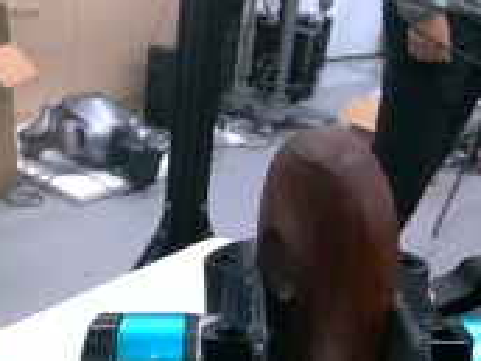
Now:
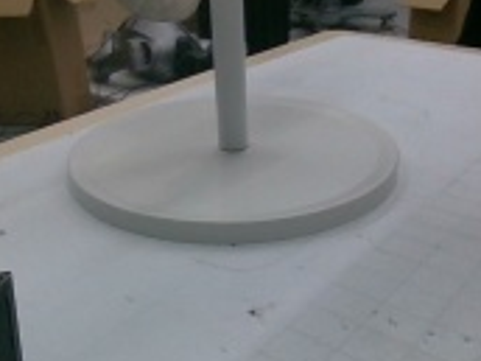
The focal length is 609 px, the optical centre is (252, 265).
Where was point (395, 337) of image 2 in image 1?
out of view
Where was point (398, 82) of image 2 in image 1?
out of view
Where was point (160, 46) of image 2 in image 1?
[95, 132]
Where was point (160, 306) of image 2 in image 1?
out of view
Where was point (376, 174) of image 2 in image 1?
out of view
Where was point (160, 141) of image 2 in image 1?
out of view
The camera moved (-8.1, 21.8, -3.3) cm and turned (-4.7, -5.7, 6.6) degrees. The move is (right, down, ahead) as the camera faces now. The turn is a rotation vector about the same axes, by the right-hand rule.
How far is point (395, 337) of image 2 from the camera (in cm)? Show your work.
Match in image 1: out of view, so can't triangulate
Depth by eye ≈ 25.0 cm
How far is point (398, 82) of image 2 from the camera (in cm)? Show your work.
Match in image 1: out of view, so can't triangulate
Depth by eye ≈ 55.0 cm
